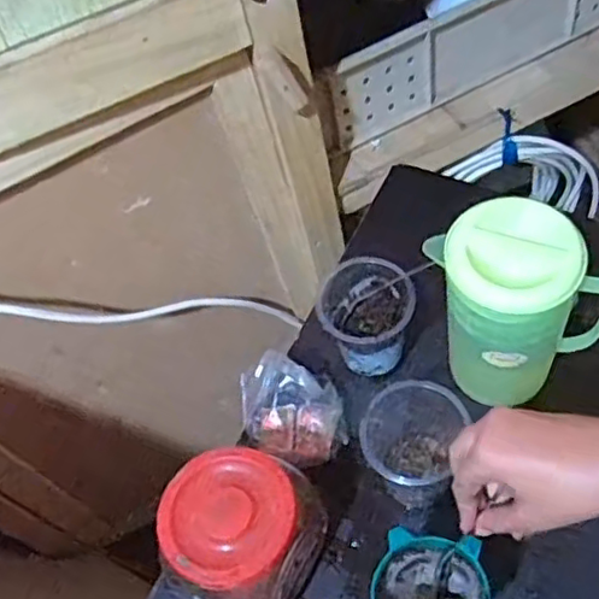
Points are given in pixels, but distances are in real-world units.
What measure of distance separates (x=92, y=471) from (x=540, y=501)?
88.2cm

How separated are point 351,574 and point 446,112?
1.957 ft

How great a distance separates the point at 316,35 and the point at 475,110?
367 millimetres

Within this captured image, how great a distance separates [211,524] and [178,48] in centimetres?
41.4

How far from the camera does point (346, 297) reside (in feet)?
2.340

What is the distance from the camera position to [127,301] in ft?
3.068

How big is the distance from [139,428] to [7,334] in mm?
319

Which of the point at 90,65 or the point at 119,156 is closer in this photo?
the point at 90,65

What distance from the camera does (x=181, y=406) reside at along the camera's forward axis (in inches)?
45.35

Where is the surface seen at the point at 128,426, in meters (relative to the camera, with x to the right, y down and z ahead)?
(-0.251, 0.191, 1.128)

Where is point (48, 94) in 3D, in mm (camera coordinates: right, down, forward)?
(-214, -178, 667)

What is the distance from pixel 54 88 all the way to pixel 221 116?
0.591 ft

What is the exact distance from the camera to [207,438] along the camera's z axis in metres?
1.212

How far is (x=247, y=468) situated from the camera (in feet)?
1.881

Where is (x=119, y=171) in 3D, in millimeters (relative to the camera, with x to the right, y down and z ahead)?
(-182, -132, 788)

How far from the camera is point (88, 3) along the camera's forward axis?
654 millimetres

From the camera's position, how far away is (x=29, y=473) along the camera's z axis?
3.543 ft

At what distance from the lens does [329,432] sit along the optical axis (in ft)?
2.291

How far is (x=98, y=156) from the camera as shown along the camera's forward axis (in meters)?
0.761
